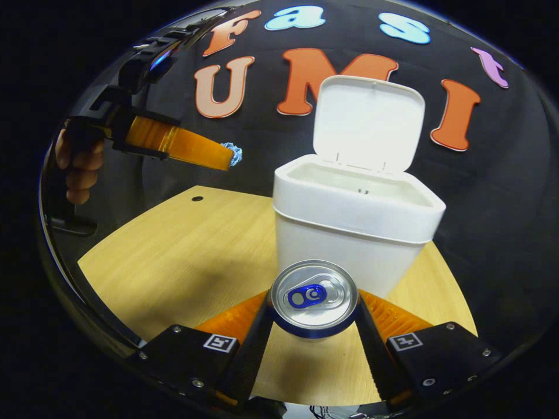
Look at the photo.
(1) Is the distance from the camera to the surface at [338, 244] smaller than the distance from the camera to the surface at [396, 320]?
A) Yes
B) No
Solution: B)
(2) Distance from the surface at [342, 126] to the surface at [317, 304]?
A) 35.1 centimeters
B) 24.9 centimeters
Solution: A)
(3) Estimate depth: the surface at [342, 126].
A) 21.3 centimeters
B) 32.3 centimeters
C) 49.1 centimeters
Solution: B)
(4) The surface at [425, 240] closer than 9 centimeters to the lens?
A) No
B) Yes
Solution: A)
